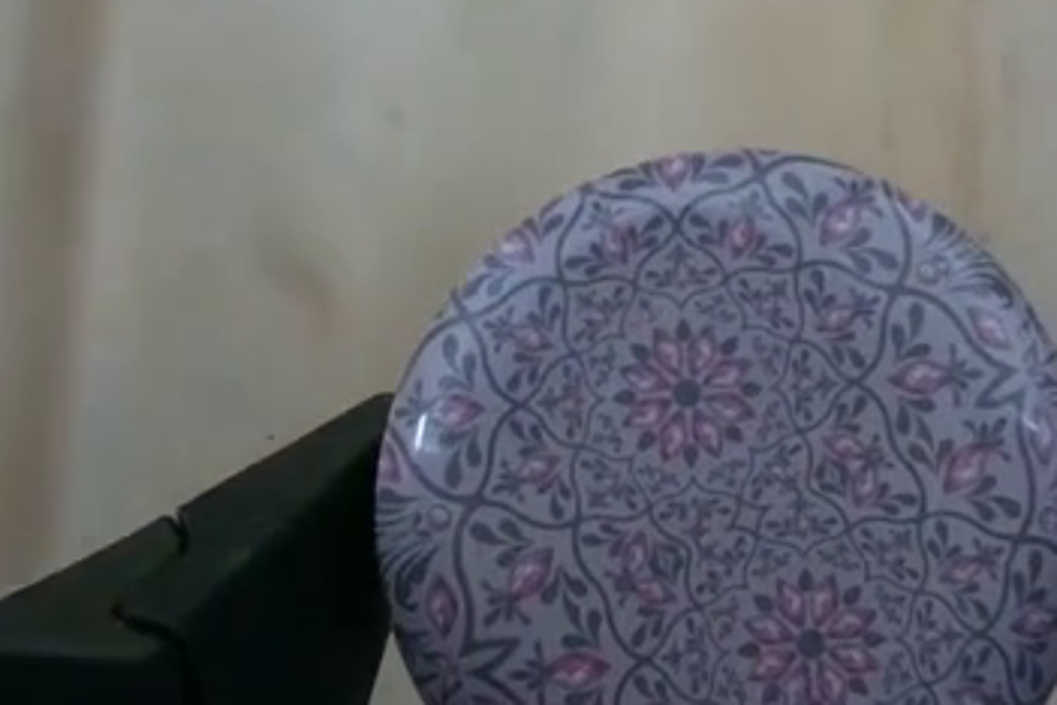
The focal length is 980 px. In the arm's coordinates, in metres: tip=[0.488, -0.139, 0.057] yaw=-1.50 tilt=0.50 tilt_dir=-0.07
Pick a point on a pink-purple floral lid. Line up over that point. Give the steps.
Pink-purple floral lid: at (739, 468)
Going straight down, the gripper lands at: (710, 438)
Offset right in the picture: about -0.003 m
Offset up in the picture: about -0.002 m
Picture right, in the arm's axes = (cos(yaw), sin(yaw)) = (cos(-1.50), sin(-1.50)) = (0.071, -0.997)
Picture up, in the arm's axes = (-sin(yaw), cos(yaw)) = (0.997, 0.071)
Move = offset right * picture right + offset up * picture up = -0.003 * (0.071, -0.997) + (-0.002) * (0.997, 0.071) = (-0.002, 0.003) m
Target = tip + move = (0.488, -0.139) + (-0.002, 0.003) = (0.486, -0.136) m
Distance to move = sqrt((-0.002)^2 + 0.003^2) = 0.004 m
Lined up to begin with (within 0.02 m)? 0.004 < 0.02, so yes
